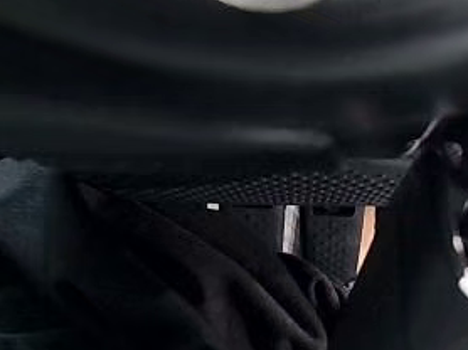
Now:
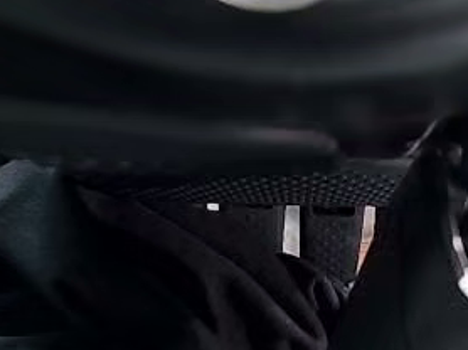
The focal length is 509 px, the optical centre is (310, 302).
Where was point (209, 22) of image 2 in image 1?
on the gripper
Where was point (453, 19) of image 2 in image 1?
on the gripper
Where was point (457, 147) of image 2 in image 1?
on the gripper
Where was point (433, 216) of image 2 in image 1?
on the gripper
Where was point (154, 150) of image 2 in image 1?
on the gripper
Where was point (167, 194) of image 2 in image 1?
on the gripper
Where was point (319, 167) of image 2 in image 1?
on the gripper
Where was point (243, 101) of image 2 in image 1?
on the gripper
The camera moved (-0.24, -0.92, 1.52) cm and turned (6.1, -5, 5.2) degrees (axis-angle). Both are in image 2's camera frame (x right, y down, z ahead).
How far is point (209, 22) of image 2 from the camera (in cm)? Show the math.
Same point in image 1: it moves with the camera, so can't triangulate
Estimated depth ≈ 5.0 cm
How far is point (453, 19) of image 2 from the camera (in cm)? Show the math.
Same point in image 1: it moves with the camera, so can't triangulate
Estimated depth ≈ 5.0 cm
